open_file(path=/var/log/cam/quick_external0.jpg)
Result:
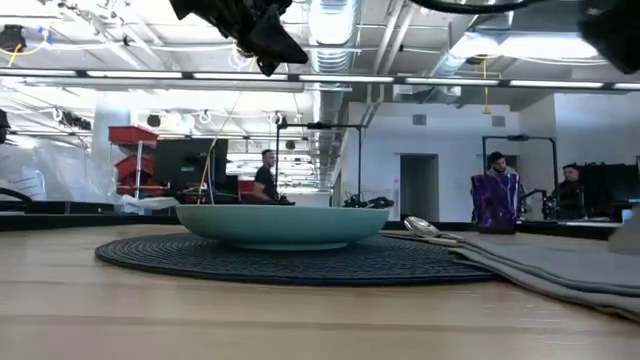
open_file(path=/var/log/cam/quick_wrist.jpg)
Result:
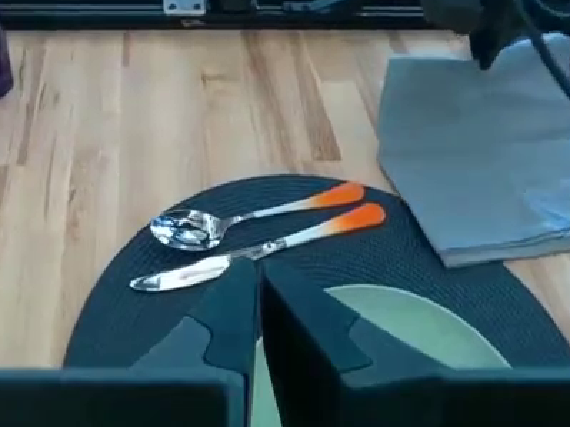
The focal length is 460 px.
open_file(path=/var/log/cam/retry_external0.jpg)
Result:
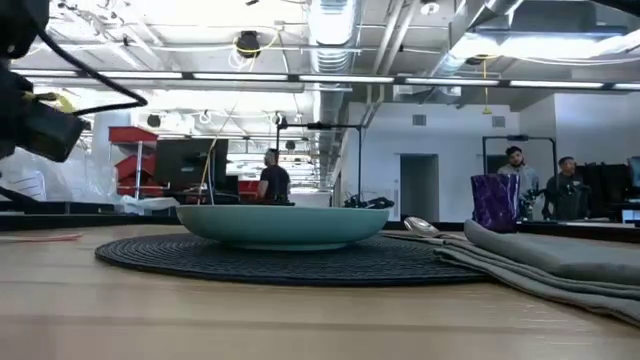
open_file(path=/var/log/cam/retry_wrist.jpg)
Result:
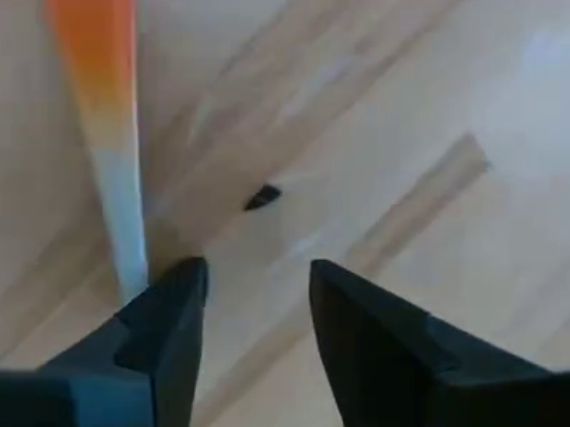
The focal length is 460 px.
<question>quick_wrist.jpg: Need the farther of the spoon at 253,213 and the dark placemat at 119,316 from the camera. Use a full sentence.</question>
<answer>Between the spoon at 253,213 and the dark placemat at 119,316, the object deeper in the scene is the spoon.</answer>
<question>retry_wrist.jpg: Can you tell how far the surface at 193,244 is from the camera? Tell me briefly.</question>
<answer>The surface at 193,244 sits 10.9 centimeters from the camera.</answer>
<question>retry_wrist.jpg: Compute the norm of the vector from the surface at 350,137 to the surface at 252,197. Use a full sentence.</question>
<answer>A string stretched from the surface at 350,137 to the surface at 252,197 would measure 2.9 centimeters.</answer>
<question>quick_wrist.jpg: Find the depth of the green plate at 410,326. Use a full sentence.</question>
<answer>Relative to the camera, the green plate at 410,326 sits at a depth of 36.7 centimeters.</answer>
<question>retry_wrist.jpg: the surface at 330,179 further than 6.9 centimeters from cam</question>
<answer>yes</answer>
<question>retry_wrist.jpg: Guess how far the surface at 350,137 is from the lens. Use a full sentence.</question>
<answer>From the look of it, the surface at 350,137 is 11.7 centimeters from the camera.</answer>
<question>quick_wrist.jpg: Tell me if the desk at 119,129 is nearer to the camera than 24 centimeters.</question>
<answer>no</answer>
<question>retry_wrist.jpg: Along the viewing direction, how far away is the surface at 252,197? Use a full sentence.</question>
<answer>The range from the camera to the surface at 252,197 is 11.1 centimeters.</answer>
